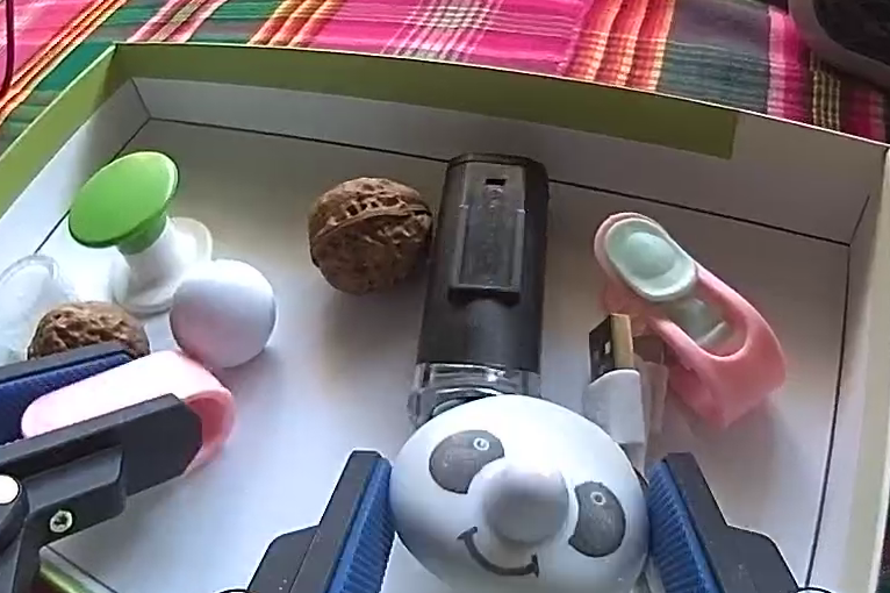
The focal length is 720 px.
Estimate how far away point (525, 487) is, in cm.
10.5
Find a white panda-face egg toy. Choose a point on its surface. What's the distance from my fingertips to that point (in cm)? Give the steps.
Where the fingertips would meet: at (519, 490), depth ≈ 12.9 cm
White panda-face egg toy: at (516, 500), depth ≈ 10.4 cm
Ahead = object depth - fingertip depth = 10.4 - 12.9 = -2.5 cm
Right of the fingertips ≈ -0.1 cm
Down from the fingertips ≈ -0.5 cm
Straight-line distance = √(ahead² + right² + down²) = √((-2.5)² + (-0.1)² + (-0.5)²) = 2.6 cm
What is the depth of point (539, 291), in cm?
15.5
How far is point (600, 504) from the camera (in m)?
0.110
